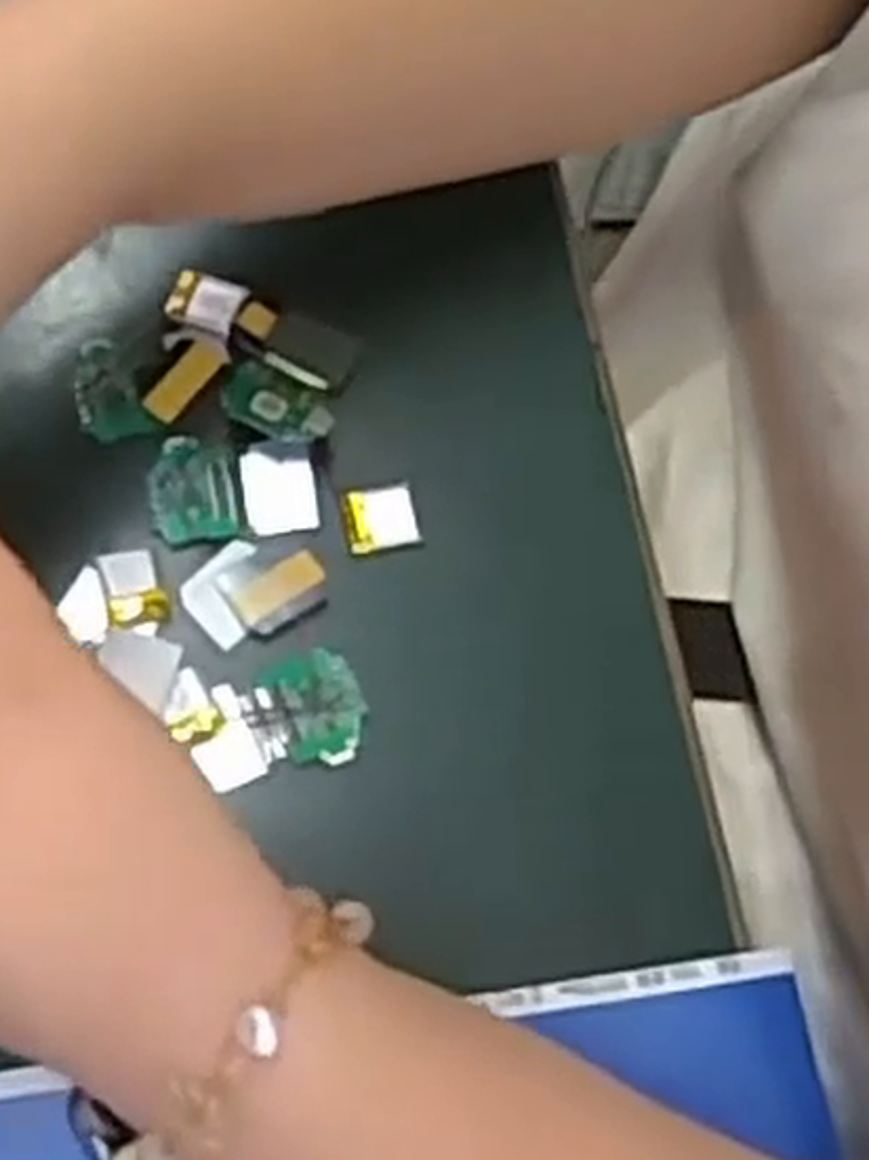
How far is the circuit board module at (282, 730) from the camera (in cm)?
36.1
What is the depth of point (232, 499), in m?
0.378
